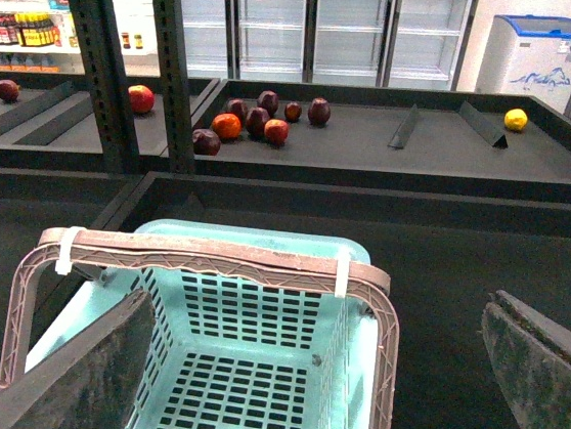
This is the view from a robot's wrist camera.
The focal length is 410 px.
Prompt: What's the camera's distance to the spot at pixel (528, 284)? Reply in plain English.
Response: The spot at pixel (528, 284) appears at a camera distance of 732 mm.

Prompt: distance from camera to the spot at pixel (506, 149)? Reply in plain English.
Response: The camera sees the spot at pixel (506, 149) at a depth of 1269 mm.

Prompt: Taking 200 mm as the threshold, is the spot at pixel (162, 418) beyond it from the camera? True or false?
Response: True

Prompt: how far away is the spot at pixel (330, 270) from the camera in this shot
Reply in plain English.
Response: The spot at pixel (330, 270) appears at a camera distance of 286 mm.

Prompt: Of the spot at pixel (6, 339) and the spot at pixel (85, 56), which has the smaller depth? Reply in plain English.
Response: Comparing the spot at pixel (6, 339) and the spot at pixel (85, 56), the smaller distance from the camera belongs to the spot at pixel (6, 339).

